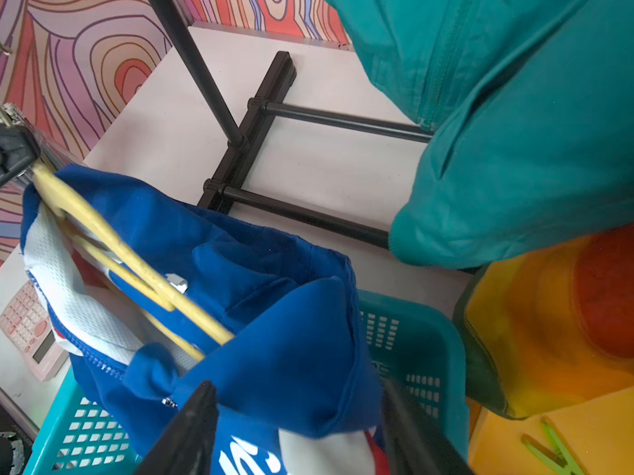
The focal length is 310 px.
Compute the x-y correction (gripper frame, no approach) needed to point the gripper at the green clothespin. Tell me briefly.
About 9.4 in to the right and 8.6 in down.

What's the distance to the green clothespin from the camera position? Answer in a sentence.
It's about 10.7 in away.

